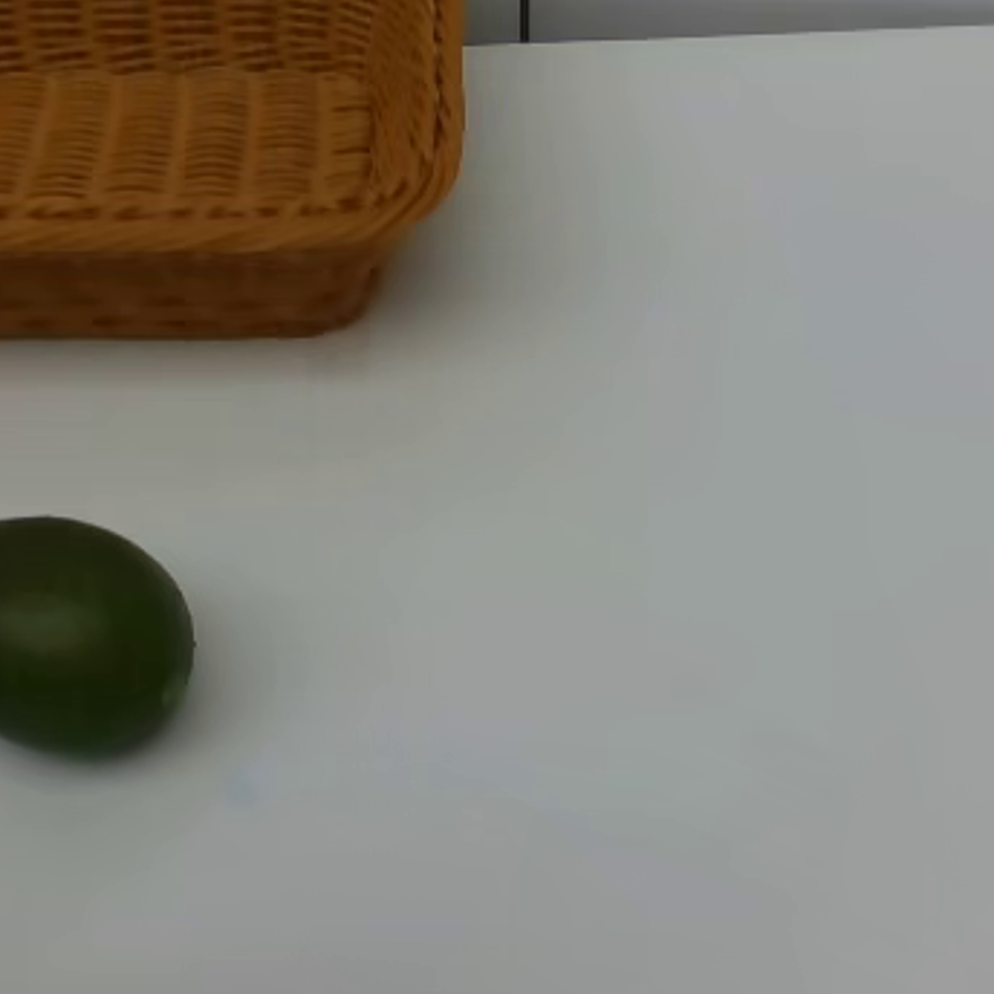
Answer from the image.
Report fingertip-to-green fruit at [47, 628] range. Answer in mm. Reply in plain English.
Around 324 millimetres to the green fruit at [47, 628].
